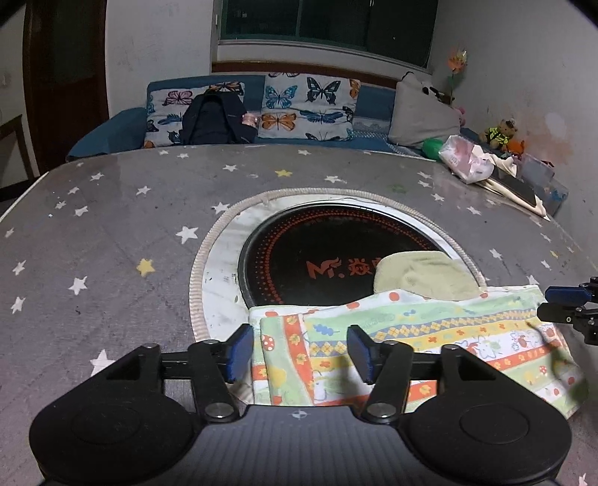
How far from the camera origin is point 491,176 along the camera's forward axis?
0.499m

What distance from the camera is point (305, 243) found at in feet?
0.955

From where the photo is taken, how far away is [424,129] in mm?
1624

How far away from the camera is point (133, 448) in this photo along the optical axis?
4.0 cm

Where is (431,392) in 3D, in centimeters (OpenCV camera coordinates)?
(8.5, 8.4, 15.2)

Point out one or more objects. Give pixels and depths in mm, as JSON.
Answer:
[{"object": "pale green garment", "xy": [422, 275], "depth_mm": 259}, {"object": "star-printed table", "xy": [112, 224], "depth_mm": 278}, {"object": "butterfly-print sofa", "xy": [299, 108], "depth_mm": 1519}, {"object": "patterned cloth", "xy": [430, 333], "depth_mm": 192}, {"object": "round black hotplate", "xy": [329, 247], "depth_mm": 291}]

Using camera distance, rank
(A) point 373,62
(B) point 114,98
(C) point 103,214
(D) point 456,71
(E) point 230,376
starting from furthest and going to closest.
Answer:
(A) point 373,62, (D) point 456,71, (B) point 114,98, (C) point 103,214, (E) point 230,376

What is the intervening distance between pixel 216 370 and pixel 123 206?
32.4 cm

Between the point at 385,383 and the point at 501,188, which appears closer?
the point at 385,383

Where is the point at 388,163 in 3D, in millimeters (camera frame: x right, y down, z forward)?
(170, -192, 495)

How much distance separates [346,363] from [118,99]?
2.171 metres

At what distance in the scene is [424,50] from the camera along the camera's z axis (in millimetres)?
2019

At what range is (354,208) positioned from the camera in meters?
0.358

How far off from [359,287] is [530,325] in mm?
193

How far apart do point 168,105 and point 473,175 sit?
162.8cm

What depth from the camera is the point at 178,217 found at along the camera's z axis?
0.298 meters

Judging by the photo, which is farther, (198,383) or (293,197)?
(293,197)

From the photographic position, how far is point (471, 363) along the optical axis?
75 millimetres
